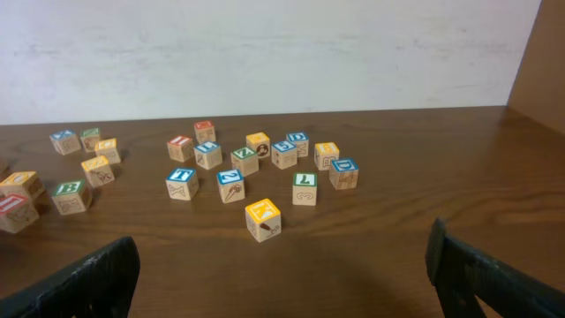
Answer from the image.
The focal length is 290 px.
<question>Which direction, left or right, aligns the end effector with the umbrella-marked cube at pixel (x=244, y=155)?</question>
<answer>left</answer>
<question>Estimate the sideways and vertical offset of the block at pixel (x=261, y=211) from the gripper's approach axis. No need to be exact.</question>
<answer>left 21 millimeters and down 110 millimeters</answer>
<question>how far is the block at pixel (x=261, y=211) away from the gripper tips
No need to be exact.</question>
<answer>around 217 millimeters</answer>
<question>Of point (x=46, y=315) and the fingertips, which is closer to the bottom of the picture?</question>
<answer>point (x=46, y=315)</answer>
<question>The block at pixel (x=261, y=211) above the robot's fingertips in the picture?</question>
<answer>yes</answer>
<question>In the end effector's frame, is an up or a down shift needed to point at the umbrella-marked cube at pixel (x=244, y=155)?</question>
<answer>down</answer>
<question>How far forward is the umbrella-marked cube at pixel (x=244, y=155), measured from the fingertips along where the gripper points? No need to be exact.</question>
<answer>around 305 millimeters</answer>
